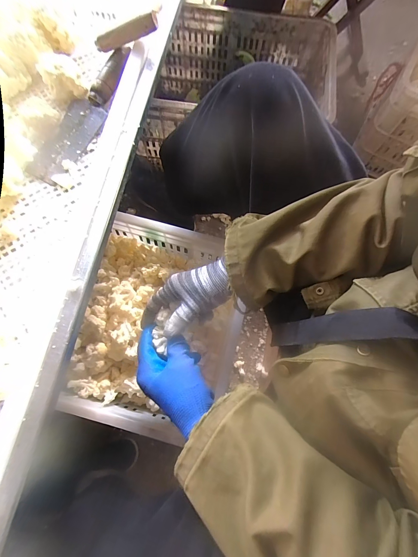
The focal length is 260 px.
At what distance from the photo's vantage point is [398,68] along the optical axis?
2.520ft

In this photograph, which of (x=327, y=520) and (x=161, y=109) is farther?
(x=161, y=109)

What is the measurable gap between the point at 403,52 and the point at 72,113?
150.3cm

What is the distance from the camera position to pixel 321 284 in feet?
1.103

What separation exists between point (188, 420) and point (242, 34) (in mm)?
975

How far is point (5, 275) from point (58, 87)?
0.935 feet

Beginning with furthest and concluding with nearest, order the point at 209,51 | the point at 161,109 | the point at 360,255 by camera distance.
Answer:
the point at 209,51
the point at 161,109
the point at 360,255

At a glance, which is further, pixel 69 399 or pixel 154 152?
pixel 154 152

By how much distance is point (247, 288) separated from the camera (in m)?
0.335

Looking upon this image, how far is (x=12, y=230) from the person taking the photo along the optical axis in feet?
1.141

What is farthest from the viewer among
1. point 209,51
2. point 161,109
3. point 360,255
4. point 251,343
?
point 209,51

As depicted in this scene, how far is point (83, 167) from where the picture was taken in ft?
1.231

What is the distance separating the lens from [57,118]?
15.12 inches

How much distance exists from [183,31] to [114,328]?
2.792 feet

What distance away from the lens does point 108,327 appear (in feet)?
1.626

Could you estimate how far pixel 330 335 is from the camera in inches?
10.88

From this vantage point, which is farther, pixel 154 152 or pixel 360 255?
pixel 154 152

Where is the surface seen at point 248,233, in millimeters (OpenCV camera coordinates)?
(49, -56, 326)

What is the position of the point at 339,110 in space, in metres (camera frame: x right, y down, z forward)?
(0.508, -0.650, 1.025)

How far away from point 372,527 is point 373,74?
142.5 cm

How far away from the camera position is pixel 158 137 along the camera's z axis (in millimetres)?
719

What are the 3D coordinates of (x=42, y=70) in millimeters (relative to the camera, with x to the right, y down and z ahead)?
(-230, -288, 365)

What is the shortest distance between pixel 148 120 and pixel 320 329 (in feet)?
2.152
